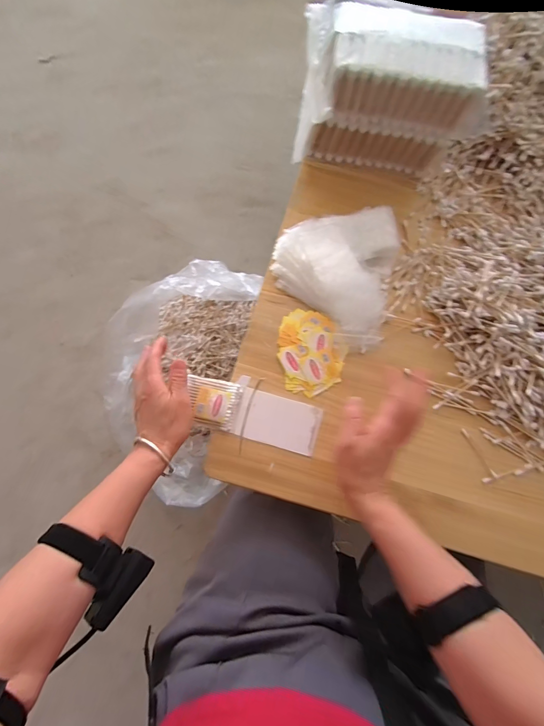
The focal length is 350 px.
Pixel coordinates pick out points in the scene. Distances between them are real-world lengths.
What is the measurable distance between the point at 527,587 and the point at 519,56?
982 millimetres

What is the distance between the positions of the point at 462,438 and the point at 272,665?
1.054 feet

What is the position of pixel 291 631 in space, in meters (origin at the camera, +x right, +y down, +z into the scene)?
(0.020, 0.272, 0.362)

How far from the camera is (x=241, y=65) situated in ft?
4.20

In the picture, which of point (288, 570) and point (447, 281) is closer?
point (288, 570)

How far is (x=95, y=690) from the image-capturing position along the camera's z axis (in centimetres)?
80.1

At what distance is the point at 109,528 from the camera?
322mm

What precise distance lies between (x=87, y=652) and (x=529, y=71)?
1.37 m

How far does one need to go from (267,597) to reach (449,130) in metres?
0.62

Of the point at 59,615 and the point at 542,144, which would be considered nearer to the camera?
the point at 59,615

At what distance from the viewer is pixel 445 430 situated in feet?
1.48

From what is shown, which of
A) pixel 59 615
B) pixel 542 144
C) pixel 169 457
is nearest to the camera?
pixel 59 615

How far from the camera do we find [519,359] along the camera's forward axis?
1.404 feet

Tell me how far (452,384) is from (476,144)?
0.38 metres

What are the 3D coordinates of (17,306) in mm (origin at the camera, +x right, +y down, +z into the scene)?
(-726, -162, 1019)

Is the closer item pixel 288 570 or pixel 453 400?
pixel 288 570

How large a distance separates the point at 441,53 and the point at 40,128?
1.38 meters

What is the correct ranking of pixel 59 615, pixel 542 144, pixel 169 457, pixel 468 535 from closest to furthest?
pixel 59 615
pixel 169 457
pixel 468 535
pixel 542 144

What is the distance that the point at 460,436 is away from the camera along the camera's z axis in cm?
44.3

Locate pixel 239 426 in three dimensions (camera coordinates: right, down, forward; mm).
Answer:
(-40, 78, 439)

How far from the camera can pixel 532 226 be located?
1.614ft

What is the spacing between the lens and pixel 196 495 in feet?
2.43

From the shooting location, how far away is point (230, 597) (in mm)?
384
